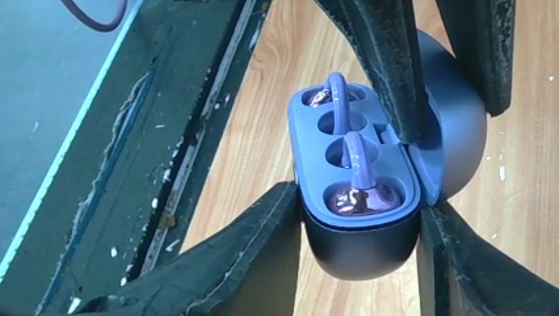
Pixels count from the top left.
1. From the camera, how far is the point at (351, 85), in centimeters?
It's roughly 15.4 cm from the lens.
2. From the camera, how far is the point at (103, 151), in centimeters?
It's roughly 49.0 cm from the lens.
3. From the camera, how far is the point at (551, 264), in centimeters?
It's roughly 27.1 cm from the lens.
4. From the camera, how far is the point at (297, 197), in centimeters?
It's roughly 14.0 cm from the lens.
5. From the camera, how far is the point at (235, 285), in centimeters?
It's roughly 8.8 cm from the lens.
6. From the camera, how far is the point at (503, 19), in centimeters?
It's roughly 10.6 cm from the lens.
